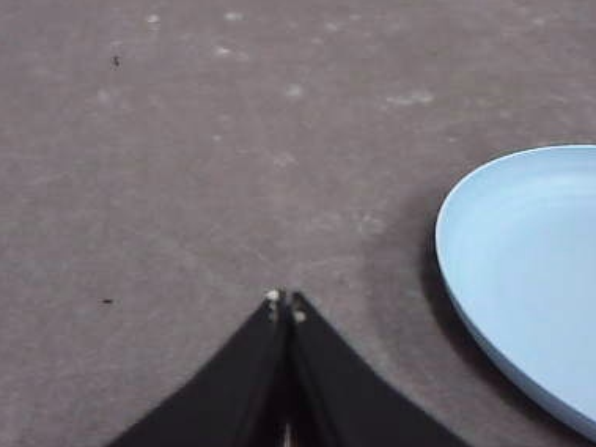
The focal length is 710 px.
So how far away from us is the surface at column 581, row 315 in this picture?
0.311 m or so.

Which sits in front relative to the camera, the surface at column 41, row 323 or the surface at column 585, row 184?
The surface at column 41, row 323 is closest.

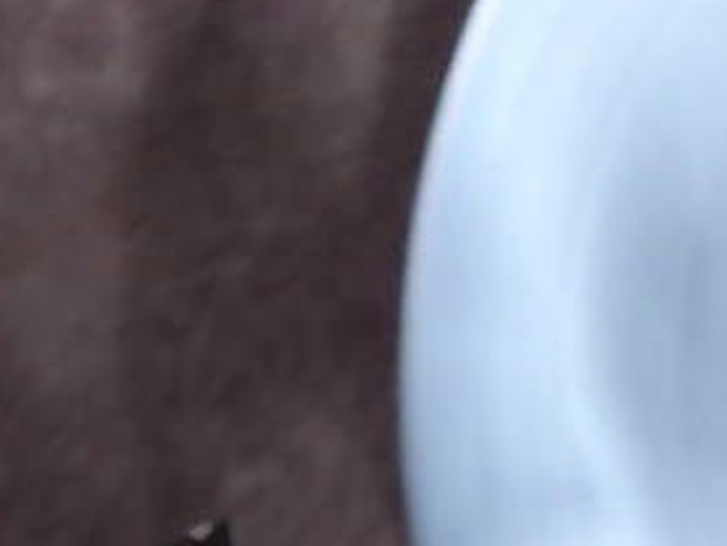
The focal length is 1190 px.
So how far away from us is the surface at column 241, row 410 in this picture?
0.147 m or so.

